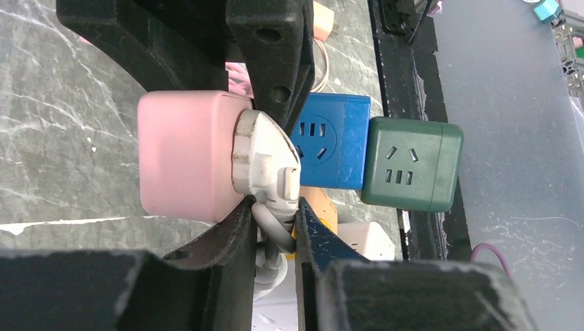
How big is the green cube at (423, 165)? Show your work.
Real size ~ 5.6 cm
Endpoints: (365, 159), (457, 170)
Apparent size = sqrt((457 - 365)**2 + (170 - 159)**2) = 93 px
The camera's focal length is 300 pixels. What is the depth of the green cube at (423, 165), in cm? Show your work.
Distance = focal length * real size / apparent size = 300 * 5.6 / 93 = 18.1 cm
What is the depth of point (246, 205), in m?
0.113
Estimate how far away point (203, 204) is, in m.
0.094
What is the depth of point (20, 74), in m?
0.281
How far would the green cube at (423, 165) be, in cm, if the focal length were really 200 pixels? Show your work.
Distance = focal length * real size / apparent size = 200 * 5.6 / 93 = 12.0 cm
